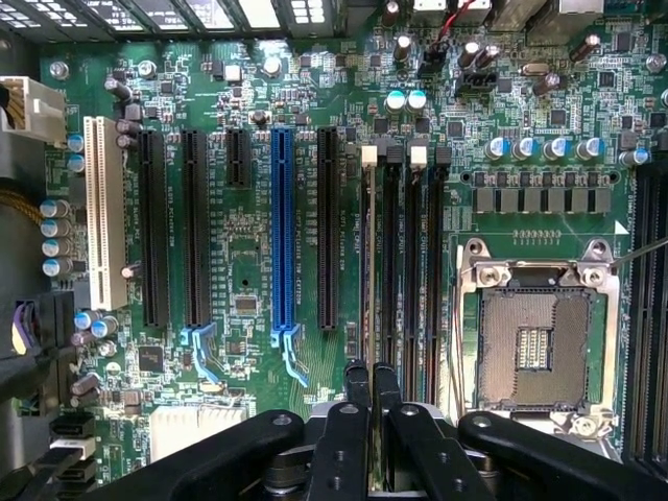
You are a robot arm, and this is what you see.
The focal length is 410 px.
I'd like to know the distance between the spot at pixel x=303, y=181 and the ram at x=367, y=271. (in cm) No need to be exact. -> Approximately 5 cm
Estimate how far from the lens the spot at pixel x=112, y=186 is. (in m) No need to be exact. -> Approximately 0.18 m
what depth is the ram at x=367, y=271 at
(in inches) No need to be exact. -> Approximately 7 in
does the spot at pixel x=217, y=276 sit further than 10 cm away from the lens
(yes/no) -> Yes
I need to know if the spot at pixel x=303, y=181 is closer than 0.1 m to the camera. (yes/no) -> No
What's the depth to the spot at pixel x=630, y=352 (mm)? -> Approximately 189 mm
